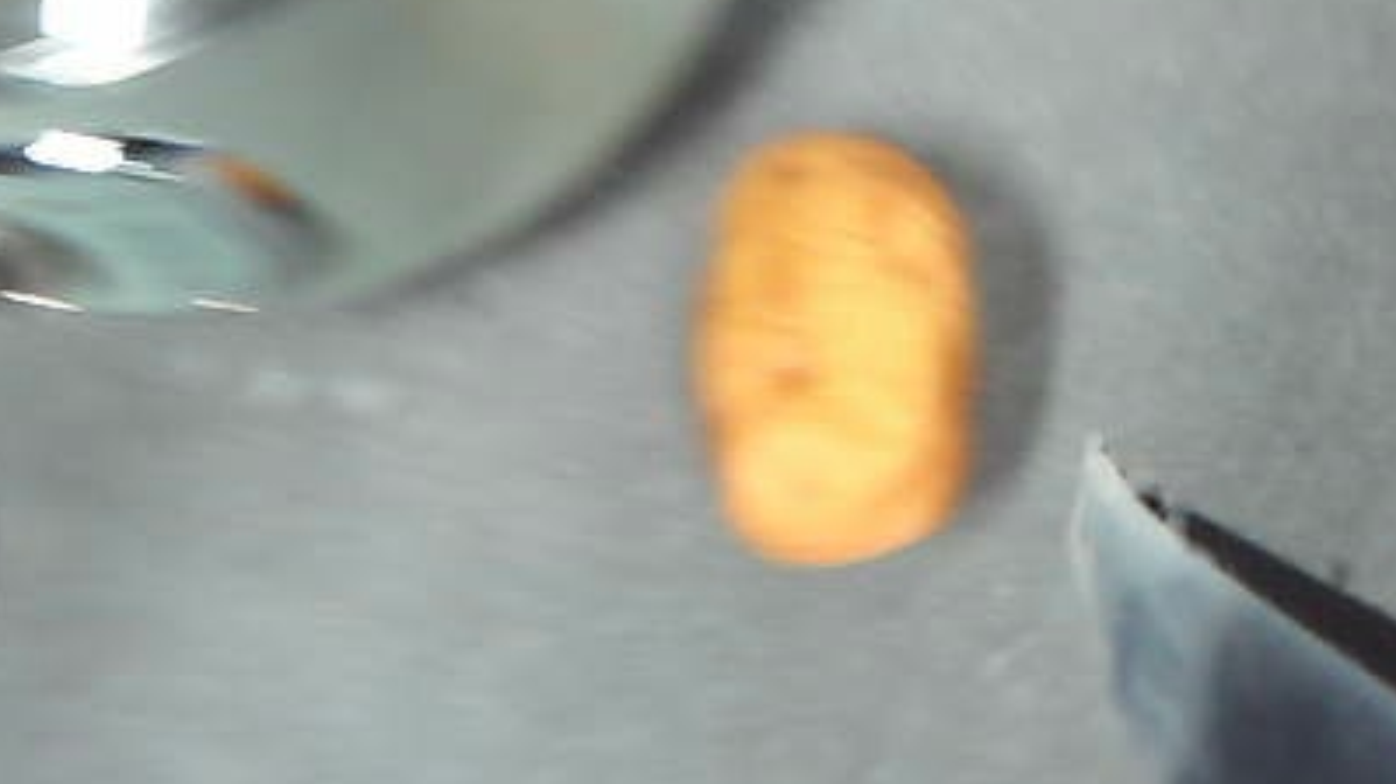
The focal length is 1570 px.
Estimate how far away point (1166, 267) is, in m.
0.34
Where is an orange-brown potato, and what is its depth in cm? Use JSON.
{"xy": [837, 337], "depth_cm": 30.6}
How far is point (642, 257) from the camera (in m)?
0.38
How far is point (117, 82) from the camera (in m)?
0.28
